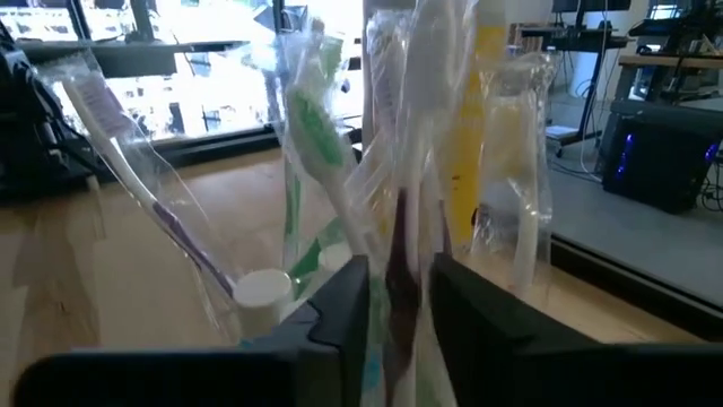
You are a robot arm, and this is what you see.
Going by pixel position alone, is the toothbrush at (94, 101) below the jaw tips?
no
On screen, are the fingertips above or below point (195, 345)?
above
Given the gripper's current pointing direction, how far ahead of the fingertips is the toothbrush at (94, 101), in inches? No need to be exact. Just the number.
3
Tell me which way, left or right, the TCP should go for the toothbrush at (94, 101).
left
